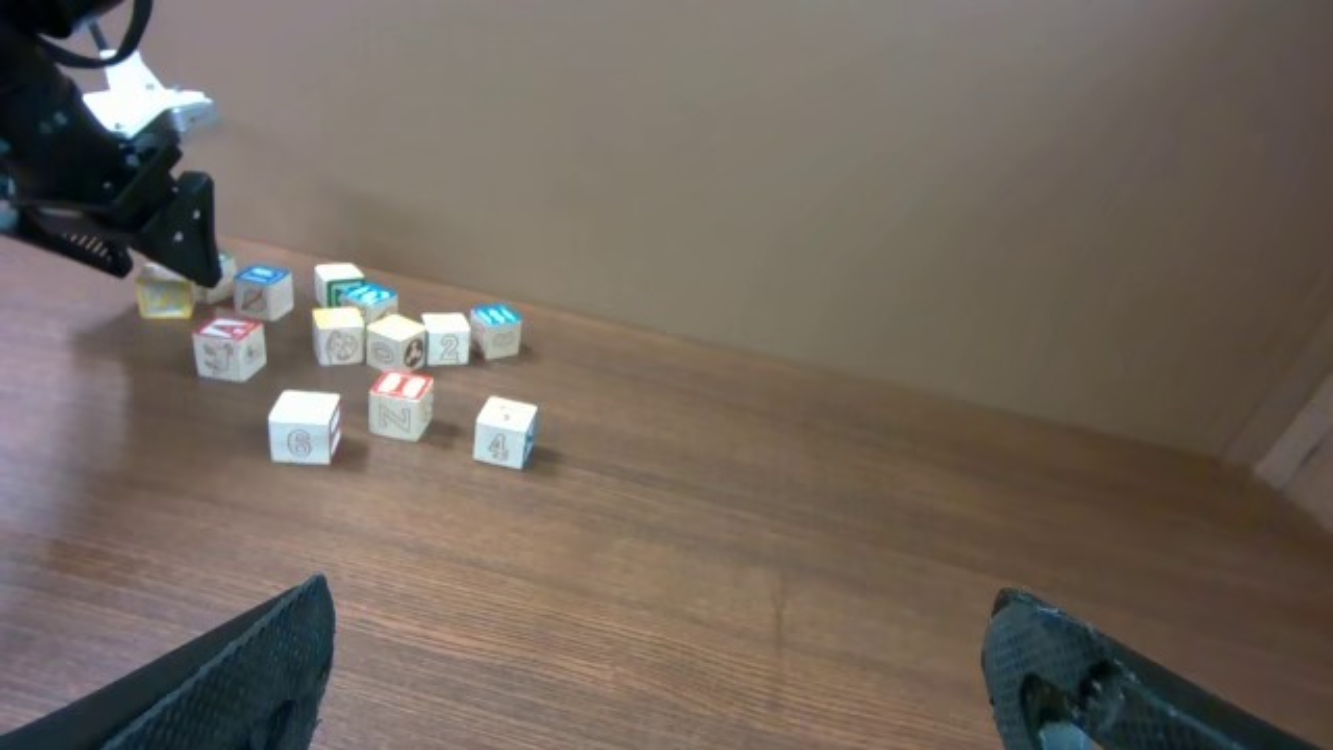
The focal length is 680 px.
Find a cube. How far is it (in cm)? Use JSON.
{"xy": [303, 417], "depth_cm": 36.3}
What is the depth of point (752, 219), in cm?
58.2
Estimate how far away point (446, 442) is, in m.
0.418
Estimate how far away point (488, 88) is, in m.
0.554
